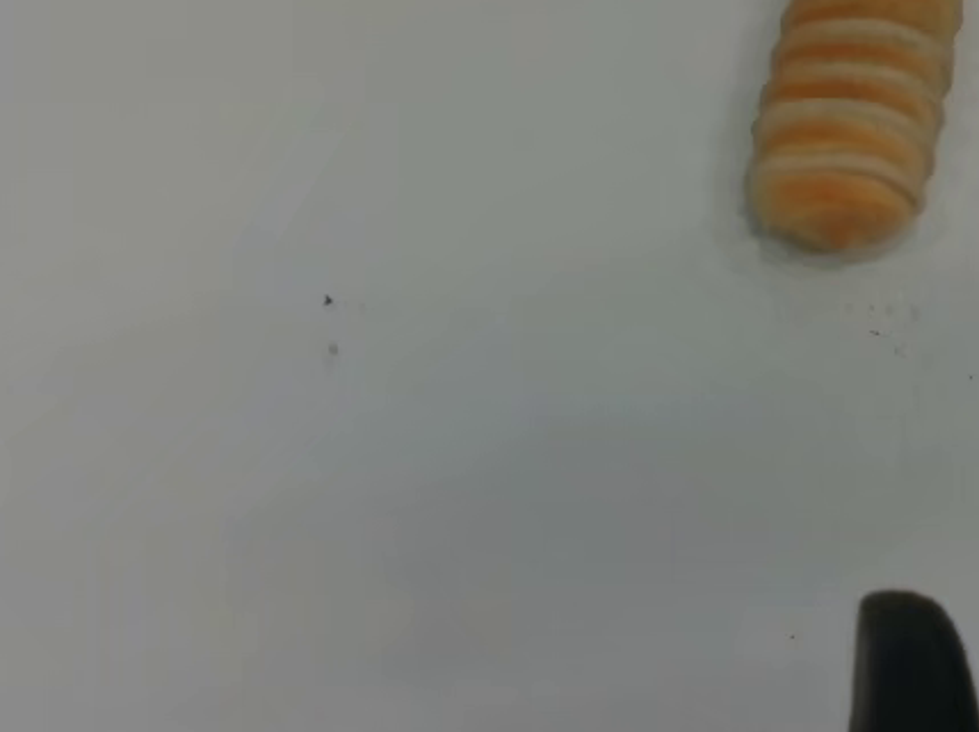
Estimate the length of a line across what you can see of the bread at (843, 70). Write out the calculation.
Actual span: about 6.1 cm
Edges: (775, 56), (945, 93)
Apparent span = sqrt((945 - 775)^2 + (93 - 56)^2) = 174 px
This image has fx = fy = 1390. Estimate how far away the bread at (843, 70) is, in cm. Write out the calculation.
Depth = focal length * actual span / apparent span = 1390 * 6.1 / 174 = 48.7 cm
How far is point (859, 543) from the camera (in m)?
0.446
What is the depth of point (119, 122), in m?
0.537
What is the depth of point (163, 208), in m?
0.518
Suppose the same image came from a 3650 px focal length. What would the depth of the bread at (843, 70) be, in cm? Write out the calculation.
Depth = focal length * actual span / apparent span = 3650 * 6.1 / 174 = 128.0 cm
